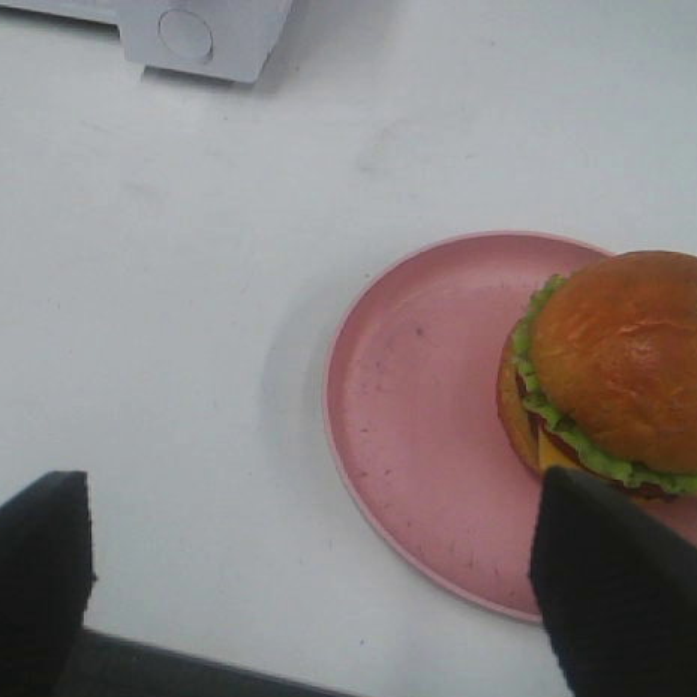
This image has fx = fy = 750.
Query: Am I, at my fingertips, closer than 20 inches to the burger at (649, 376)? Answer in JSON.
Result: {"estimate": true}
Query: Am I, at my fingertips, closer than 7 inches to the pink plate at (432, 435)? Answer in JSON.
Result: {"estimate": false}
